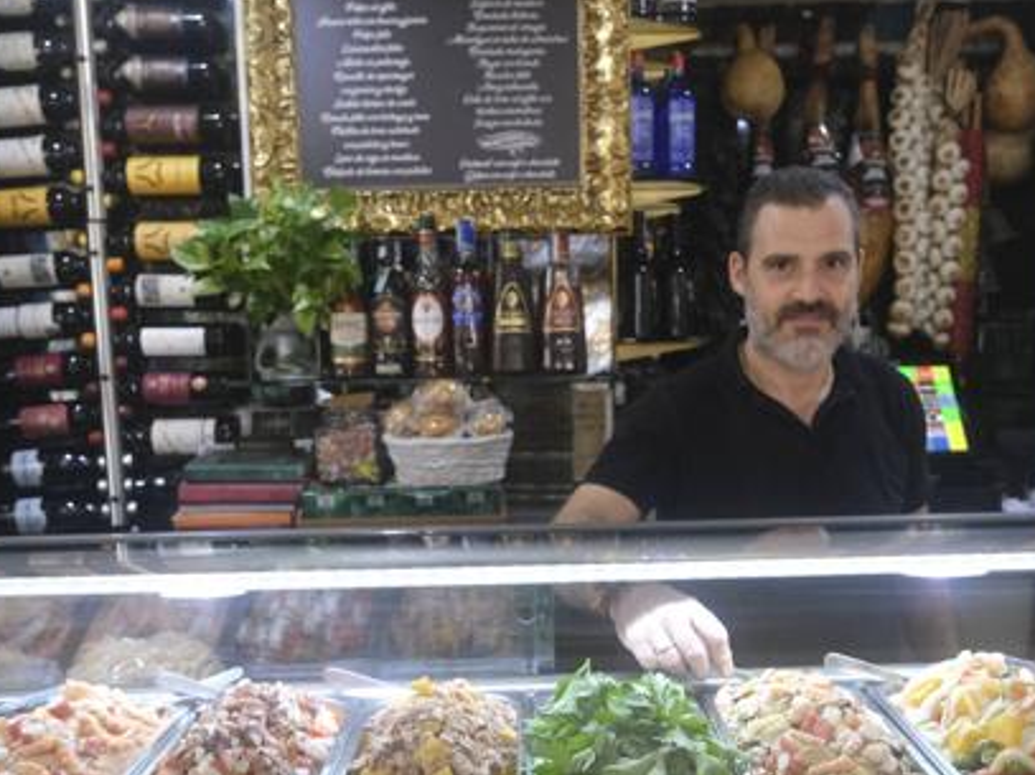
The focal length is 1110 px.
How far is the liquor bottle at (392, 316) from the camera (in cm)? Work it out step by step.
Edge pixels: (389, 239), (390, 376)
Real size ≈ 37.8 cm
Apparent size = √((390 − 389)² + (376 − 239)²) = 137 px
Depth = focal length × real size ÷ apparent size = 1110 × 37.8 ÷ 137 = 306.3 cm
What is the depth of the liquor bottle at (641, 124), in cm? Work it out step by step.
Edge pixels: (643, 58), (642, 177)
Real size ≈ 36.3 cm
Apparent size = √((643 − 642)² + (177 − 58)²) = 119 px
Depth = focal length × real size ÷ apparent size = 1110 × 36.3 ÷ 119 = 338.6 cm
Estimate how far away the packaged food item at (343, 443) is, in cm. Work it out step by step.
Edge pixels: (348, 411), (348, 485)
Real size ≈ 19.8 cm
Apparent size = 485 − 411 = 74 px
Depth = focal length × real size ÷ apparent size = 1110 × 19.8 ÷ 74 = 297.0 cm
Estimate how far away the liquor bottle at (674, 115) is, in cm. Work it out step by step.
Edge pixels: (679, 51), (675, 179)
Real size ≈ 39.6 cm
Apparent size = √((679 − 675)² + (179 − 51)²) = 128 px
Depth = focal length × real size ÷ apparent size = 1110 × 39.6 ÷ 128 = 343.4 cm
